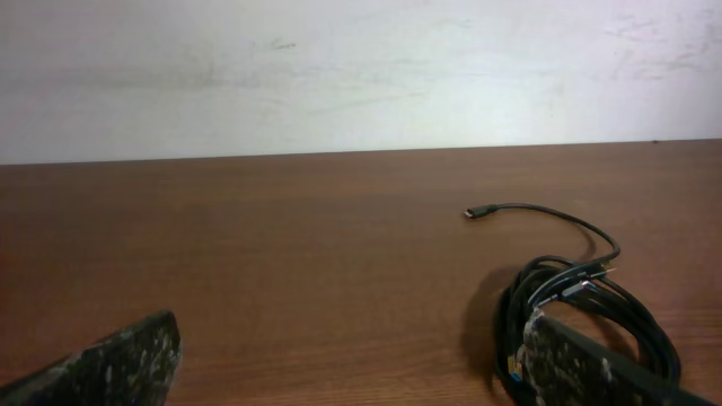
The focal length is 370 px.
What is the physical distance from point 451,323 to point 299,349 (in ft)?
0.423

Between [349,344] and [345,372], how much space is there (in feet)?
0.083

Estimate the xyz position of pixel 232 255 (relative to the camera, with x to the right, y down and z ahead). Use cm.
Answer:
(-13.8, 5.5, 39.1)

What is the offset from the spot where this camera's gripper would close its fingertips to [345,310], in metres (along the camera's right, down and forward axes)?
(-0.014, 0.061, 0.230)

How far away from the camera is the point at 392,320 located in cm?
31.5

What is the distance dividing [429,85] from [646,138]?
436 mm

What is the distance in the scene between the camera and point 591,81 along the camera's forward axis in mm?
607

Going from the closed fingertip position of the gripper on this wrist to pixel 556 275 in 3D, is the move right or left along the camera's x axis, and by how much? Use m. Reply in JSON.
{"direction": "right", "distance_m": 0.170}

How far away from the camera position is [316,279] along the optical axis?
36.0 centimetres

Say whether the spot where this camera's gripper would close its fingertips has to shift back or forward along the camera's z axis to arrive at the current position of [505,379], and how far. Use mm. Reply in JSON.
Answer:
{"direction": "forward", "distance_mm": 162}

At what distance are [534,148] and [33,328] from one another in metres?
0.701

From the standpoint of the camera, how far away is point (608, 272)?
364mm

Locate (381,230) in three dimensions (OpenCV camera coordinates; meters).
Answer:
(0.023, 0.031, 0.430)

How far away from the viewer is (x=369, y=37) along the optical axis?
54.1cm

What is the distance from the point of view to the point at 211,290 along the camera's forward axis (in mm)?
346

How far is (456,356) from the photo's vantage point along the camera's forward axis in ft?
0.932

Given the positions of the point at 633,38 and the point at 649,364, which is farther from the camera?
the point at 633,38

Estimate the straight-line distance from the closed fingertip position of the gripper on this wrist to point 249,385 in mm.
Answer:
211

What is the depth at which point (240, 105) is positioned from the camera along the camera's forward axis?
573 millimetres

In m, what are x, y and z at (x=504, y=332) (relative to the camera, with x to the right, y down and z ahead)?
(0.109, 0.098, 0.278)

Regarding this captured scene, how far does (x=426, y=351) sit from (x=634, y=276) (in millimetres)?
236

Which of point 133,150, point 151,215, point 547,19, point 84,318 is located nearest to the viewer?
point 84,318

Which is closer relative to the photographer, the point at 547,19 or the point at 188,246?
the point at 188,246

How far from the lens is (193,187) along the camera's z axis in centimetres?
51.9

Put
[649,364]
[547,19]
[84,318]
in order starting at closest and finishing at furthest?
1. [649,364]
2. [84,318]
3. [547,19]

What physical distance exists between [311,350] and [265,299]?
0.240 feet

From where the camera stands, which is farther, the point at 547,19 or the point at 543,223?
the point at 547,19
